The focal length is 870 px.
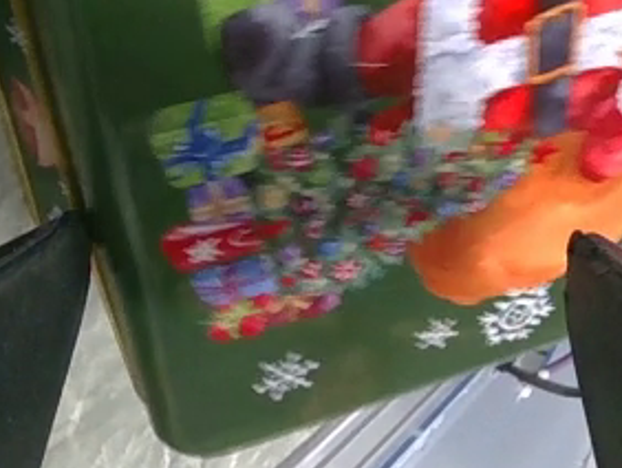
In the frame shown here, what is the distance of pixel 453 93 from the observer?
146mm

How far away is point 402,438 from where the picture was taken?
0.480 m

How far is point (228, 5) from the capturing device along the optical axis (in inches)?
4.79

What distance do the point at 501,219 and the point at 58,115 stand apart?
8.5cm

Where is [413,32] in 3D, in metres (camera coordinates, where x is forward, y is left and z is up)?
(0.135, -0.016, 0.032)

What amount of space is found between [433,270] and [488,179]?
0.86 inches

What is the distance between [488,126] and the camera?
15.3 centimetres

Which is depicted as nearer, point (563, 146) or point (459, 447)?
point (563, 146)

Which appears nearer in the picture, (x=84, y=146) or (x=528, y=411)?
(x=84, y=146)

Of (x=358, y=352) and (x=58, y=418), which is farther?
(x=58, y=418)

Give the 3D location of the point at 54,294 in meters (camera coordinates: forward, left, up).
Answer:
(0.138, 0.040, -0.009)

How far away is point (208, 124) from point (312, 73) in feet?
0.059

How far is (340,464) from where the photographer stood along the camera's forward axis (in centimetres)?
42.3

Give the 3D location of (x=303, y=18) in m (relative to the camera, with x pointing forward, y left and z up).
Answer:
(0.127, 0.001, 0.032)

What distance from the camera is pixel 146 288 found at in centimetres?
15.0

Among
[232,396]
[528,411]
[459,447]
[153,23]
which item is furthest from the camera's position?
[528,411]

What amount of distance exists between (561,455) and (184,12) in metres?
0.855

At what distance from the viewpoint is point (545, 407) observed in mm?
744

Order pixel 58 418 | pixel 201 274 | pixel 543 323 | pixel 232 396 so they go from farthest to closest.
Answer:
pixel 58 418
pixel 543 323
pixel 232 396
pixel 201 274

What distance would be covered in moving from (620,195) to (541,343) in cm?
4.3

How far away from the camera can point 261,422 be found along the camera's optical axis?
0.182 m

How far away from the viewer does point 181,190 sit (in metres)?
0.139
